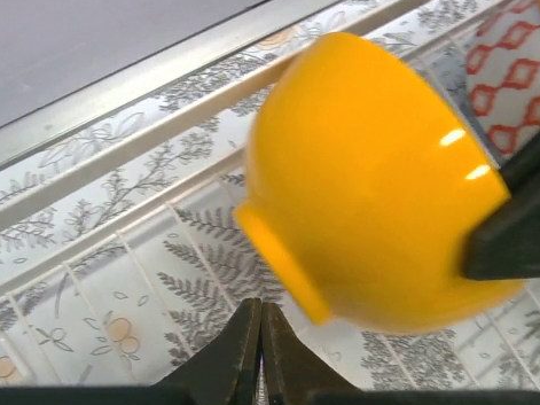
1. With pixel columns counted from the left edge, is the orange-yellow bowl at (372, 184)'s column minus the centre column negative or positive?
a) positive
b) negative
a
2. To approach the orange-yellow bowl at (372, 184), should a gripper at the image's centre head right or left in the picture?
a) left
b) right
b
